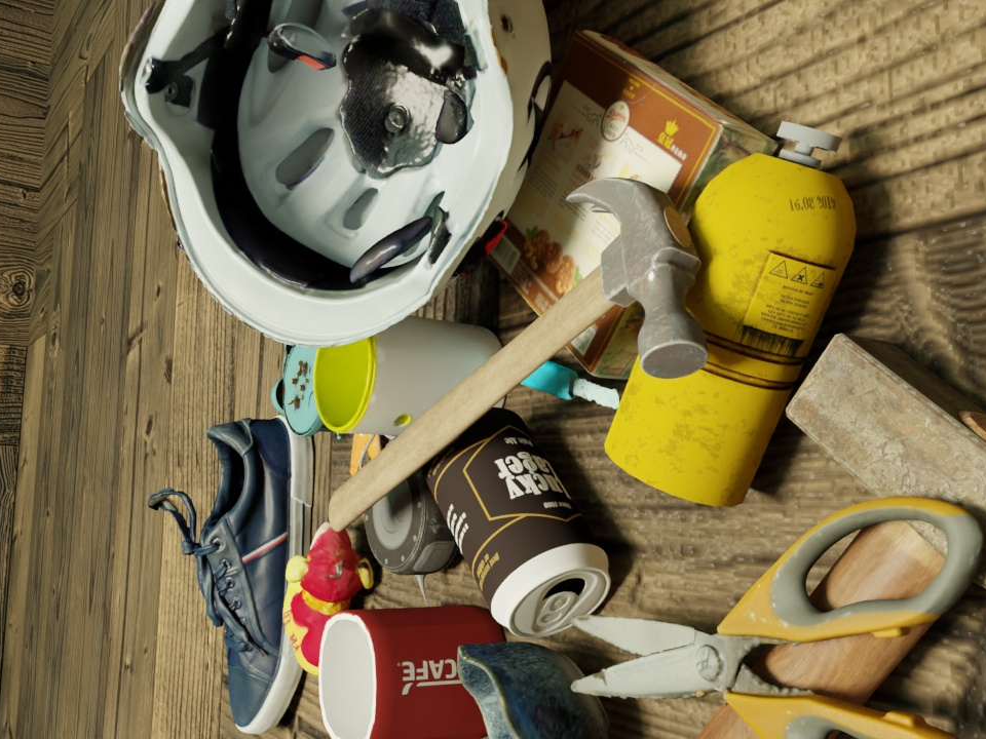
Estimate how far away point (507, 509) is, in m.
0.517
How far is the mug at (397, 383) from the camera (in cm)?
63.2
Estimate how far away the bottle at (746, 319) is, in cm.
42.3
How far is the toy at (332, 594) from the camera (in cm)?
76.9
